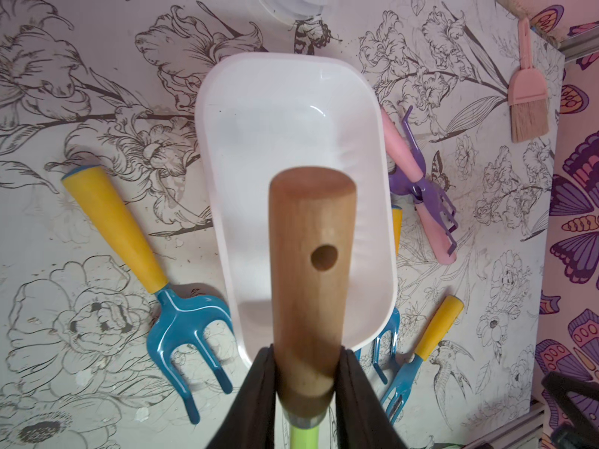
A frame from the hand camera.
### Could you estimate how far pixel <27, 43> is from the camera, in centimeters?
18.2 centimeters

### Compare the depth of pixel <143, 208> and pixel <428, 241>; which is closer to the camera?
Pixel <143, 208>

### Find the storage box. Give the pixel, then the depth in centimeters.
<291, 116>, 26.0 centimeters

